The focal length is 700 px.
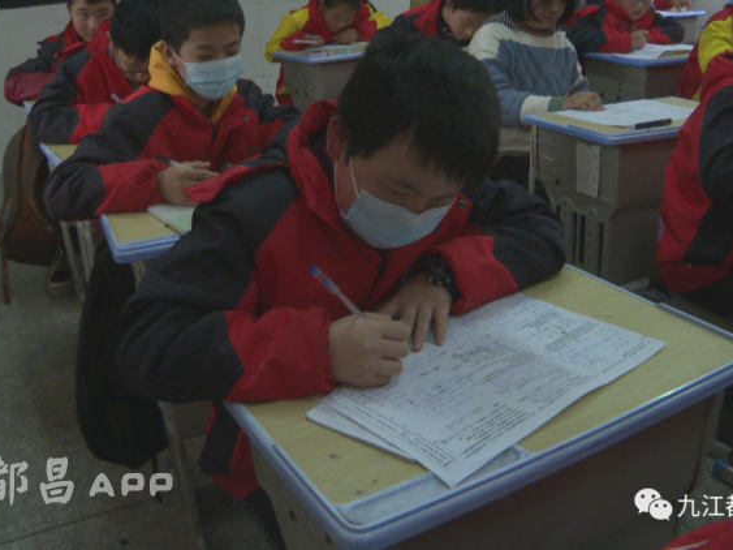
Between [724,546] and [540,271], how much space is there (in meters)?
0.51

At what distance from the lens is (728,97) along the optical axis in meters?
1.67

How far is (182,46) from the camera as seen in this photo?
1705 millimetres

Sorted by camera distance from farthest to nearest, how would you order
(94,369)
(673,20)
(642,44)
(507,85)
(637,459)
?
(673,20) > (642,44) > (507,85) > (94,369) > (637,459)

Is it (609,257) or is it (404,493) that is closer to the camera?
(404,493)

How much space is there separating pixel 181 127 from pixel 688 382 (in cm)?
134

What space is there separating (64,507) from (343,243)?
4.12ft

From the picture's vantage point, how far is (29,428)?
2126 mm

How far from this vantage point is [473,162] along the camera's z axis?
2.89ft

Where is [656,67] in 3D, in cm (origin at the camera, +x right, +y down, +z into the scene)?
(135, -96, 326)

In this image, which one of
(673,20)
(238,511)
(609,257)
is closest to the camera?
(238,511)

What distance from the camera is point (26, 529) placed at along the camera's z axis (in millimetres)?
1717

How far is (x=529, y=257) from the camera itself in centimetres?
109

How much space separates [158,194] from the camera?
1.55m

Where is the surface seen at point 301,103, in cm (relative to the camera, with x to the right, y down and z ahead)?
(-37, -98, 401)

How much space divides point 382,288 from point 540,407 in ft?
1.24

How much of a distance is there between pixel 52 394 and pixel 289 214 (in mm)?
1694

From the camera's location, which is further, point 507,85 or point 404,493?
point 507,85

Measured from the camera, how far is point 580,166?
205 cm

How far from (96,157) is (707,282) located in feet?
5.05

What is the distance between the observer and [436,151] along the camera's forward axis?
853 mm

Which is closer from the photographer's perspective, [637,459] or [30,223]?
[637,459]

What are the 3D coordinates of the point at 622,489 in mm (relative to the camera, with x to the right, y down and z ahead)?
(312, 261, 856)
